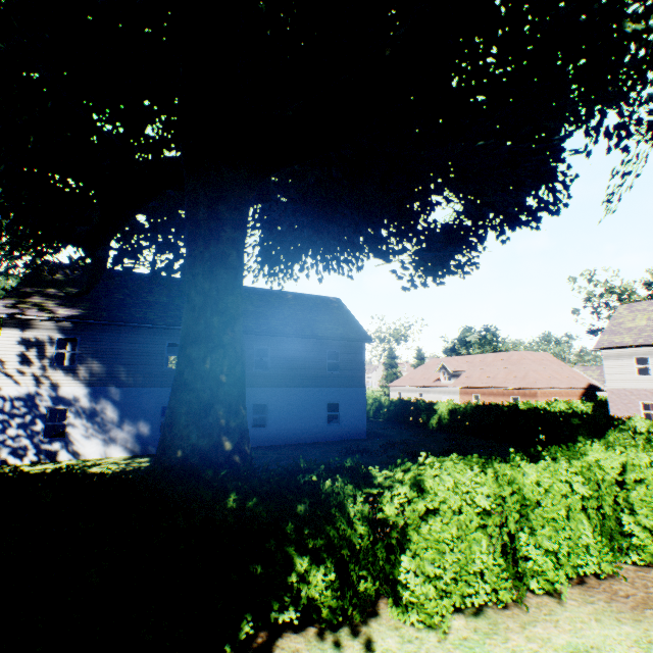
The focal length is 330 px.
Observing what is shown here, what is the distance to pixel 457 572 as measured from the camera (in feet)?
17.5

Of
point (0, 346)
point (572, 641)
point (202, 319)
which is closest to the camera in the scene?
point (572, 641)

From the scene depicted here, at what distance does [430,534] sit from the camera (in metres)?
5.13

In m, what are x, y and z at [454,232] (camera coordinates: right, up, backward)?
(4.91, 3.62, -12.51)

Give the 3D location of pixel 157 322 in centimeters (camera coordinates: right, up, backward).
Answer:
(-946, 20, -1830)

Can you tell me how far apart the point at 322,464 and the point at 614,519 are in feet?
19.5

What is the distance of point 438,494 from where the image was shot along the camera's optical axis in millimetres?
5484

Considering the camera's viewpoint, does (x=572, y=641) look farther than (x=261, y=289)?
No

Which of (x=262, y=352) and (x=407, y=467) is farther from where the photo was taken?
(x=262, y=352)

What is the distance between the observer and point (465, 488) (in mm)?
5762

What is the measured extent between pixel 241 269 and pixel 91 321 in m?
12.7

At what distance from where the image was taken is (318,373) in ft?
72.5

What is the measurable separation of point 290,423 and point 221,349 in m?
13.8

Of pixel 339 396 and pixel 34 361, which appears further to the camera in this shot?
pixel 339 396

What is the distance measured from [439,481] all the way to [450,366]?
4073 centimetres

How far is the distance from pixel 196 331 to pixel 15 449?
46.7 feet

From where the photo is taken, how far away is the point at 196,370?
7977 millimetres

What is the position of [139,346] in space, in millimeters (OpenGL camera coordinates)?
(-10259, -1090, -17891)

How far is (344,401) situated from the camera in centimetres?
2258

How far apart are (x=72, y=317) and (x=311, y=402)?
14.0m

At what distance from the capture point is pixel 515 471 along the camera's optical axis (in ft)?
20.0

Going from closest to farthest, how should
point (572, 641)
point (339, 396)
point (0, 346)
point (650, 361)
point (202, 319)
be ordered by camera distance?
point (572, 641)
point (202, 319)
point (0, 346)
point (339, 396)
point (650, 361)

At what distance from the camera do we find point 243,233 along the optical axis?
873cm
